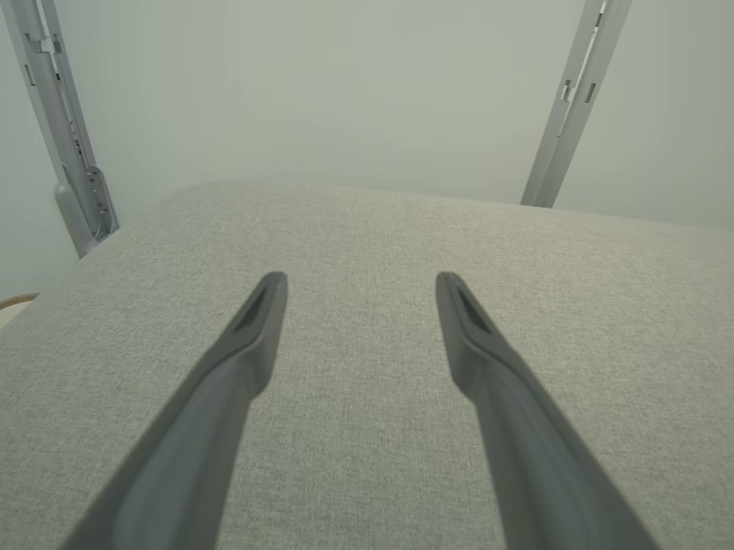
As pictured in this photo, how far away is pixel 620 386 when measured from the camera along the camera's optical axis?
0.853 feet

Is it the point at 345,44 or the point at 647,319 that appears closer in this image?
the point at 647,319

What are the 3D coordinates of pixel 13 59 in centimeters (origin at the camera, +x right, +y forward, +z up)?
(-58.8, 55.3, 36.0)

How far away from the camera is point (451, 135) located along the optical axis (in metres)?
0.748

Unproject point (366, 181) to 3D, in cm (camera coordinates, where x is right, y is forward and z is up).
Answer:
(-0.1, 81.0, 20.5)

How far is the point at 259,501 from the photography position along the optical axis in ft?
0.625

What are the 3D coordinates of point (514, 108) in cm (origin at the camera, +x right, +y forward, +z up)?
(28.2, 71.4, 32.1)

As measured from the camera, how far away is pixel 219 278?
316mm

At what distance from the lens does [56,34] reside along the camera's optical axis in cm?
64.2

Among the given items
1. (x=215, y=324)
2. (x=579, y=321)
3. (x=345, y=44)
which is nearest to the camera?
(x=215, y=324)

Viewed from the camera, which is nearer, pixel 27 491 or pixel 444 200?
pixel 27 491

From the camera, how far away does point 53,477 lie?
18.6 centimetres

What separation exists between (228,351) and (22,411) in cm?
23.5

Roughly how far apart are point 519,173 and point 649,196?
287 mm

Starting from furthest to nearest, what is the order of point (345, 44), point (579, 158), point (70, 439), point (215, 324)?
point (579, 158) → point (345, 44) → point (215, 324) → point (70, 439)

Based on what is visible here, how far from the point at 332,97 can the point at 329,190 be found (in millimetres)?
317

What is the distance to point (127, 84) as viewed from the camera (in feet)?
2.317

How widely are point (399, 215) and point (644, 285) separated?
9.88 inches

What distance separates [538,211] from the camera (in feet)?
1.647

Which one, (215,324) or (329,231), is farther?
(329,231)

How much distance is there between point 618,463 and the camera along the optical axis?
220mm

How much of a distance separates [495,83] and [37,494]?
31.73 inches

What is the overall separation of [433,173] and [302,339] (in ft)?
2.030
